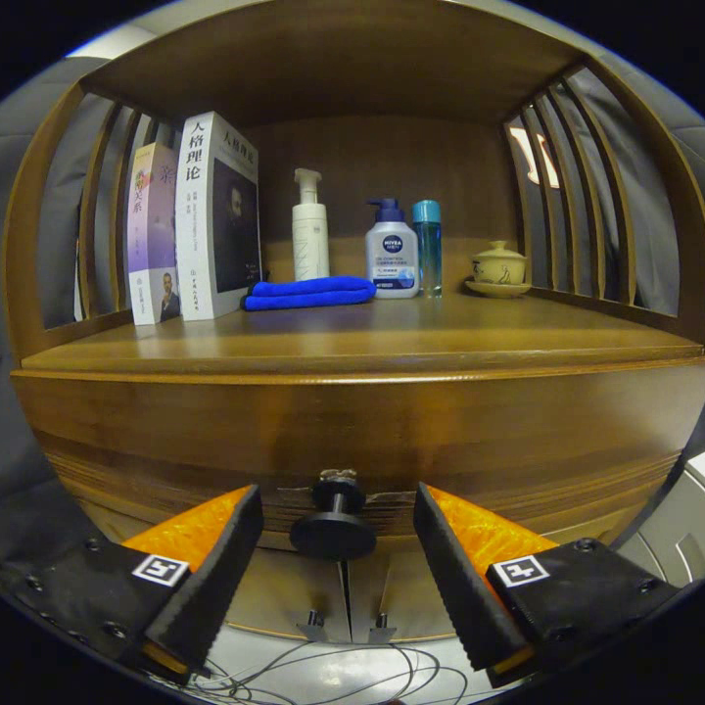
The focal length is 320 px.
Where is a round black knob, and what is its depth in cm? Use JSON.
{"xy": [332, 535], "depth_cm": 11.4}
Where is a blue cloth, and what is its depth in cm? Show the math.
Position in the image: (332, 290)
Edges: (246, 297), (374, 288)
Size in pixels = √((374 - 246)² + (297 - 288)²) = 128 px
True size ≈ 13.1 cm
Distance = focal length · true size / size in pixels = 320 · 13.1 / 128 = 32.8 cm
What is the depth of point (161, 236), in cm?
27.2
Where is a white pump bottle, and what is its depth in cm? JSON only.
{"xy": [310, 238], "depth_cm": 34.9}
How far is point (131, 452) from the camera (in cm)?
15.6
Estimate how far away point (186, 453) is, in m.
0.151
